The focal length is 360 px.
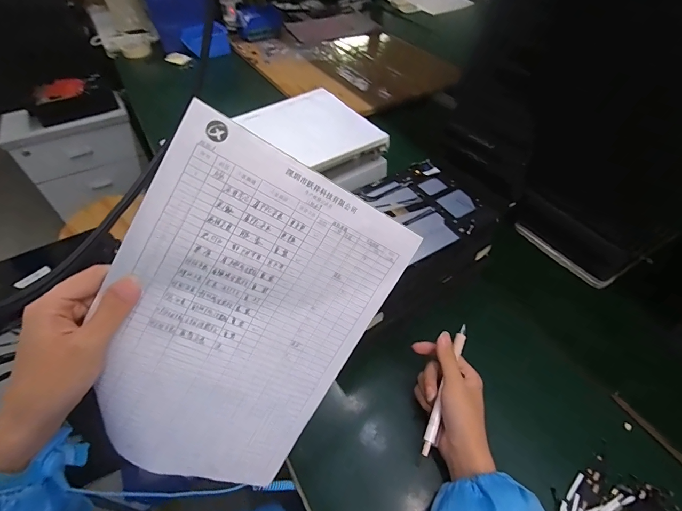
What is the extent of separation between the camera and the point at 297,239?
281 mm

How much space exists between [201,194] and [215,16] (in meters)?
1.344

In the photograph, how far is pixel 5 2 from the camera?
1311 millimetres

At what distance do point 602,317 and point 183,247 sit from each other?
52.0cm

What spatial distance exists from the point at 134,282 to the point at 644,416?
21.16 inches

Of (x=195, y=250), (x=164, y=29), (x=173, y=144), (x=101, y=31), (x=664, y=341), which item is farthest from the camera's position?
(x=101, y=31)

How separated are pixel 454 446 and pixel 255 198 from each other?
0.298m

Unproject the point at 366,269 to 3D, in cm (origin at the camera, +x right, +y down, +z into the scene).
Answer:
(2.2, 1.2, 31.5)

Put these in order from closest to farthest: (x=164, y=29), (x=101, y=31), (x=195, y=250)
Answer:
(x=195, y=250) → (x=164, y=29) → (x=101, y=31)

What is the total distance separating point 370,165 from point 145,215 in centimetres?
39.8

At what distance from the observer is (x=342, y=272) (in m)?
0.309

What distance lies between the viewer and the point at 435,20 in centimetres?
151.9

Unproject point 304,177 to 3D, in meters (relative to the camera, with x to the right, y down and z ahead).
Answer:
(-0.027, -0.057, 0.264)

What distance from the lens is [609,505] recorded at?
353 millimetres

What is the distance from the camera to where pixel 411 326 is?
0.489 meters

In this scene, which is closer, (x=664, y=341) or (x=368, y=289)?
(x=368, y=289)

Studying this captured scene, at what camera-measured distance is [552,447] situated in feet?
1.298

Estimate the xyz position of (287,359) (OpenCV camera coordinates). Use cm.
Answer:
(-4.8, 9.4, 32.2)

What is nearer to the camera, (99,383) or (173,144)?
(173,144)

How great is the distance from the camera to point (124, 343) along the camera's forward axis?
27.7 cm

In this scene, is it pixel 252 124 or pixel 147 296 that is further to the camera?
pixel 252 124

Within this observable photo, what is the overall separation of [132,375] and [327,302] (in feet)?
0.545

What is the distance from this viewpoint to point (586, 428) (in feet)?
1.316
